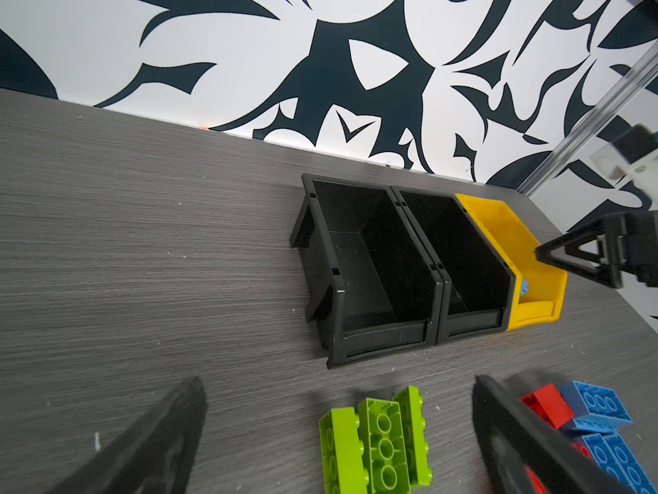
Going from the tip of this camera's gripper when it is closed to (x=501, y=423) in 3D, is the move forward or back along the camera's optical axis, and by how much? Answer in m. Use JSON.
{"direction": "back", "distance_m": 0.017}

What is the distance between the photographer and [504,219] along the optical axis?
44.9 centimetres

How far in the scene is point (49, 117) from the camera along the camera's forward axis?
0.33 meters

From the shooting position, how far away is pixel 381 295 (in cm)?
34.2

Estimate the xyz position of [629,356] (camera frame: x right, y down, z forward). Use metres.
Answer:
(0.500, 0.171, 0.456)

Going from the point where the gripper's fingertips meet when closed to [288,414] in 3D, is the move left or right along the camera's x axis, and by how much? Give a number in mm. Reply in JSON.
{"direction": "left", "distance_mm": 34}

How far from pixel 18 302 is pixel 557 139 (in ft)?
3.53

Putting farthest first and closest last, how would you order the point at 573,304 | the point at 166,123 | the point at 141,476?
the point at 573,304, the point at 166,123, the point at 141,476

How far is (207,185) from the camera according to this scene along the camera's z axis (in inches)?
14.09

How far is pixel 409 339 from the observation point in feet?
0.89

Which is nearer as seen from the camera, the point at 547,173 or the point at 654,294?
the point at 654,294

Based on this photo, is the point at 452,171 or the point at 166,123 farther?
the point at 452,171

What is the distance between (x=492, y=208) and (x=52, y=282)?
55.4 centimetres

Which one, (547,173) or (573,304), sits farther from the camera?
(547,173)

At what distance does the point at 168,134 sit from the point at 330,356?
36.8 cm

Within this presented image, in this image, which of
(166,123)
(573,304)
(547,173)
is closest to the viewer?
(166,123)

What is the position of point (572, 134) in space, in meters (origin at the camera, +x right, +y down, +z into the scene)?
(0.675, -0.291, 0.743)

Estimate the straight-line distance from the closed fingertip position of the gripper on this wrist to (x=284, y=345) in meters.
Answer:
0.18

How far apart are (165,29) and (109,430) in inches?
17.26

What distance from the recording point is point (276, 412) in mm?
227

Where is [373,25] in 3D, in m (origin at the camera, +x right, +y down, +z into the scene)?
(0.072, -0.335, 0.434)

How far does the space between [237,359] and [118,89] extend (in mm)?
417

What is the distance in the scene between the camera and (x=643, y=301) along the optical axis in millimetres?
619

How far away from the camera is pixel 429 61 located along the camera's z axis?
1.642 ft

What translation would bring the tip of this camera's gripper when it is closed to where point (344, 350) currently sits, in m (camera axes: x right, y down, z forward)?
(0.012, 0.034, 0.139)

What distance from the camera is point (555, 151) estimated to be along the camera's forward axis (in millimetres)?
777

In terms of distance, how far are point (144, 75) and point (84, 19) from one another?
0.249 ft
